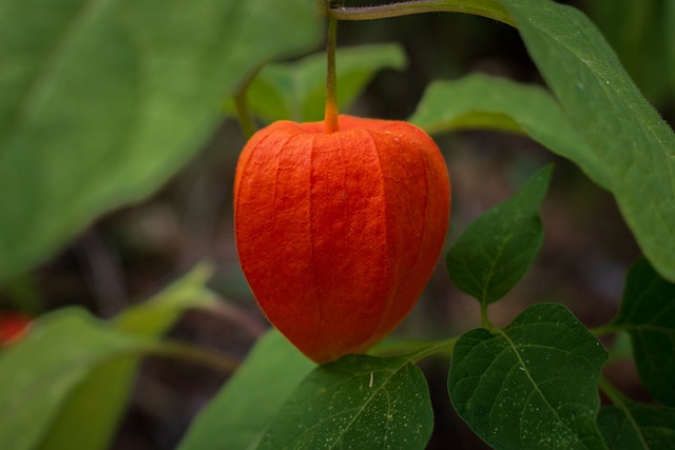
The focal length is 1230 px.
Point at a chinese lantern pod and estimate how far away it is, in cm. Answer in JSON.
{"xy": [340, 228], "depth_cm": 21.5}
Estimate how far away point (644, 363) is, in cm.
23.3
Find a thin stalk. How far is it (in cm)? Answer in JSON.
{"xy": [245, 104], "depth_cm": 25.2}
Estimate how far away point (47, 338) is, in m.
0.37
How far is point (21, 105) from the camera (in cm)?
17.0
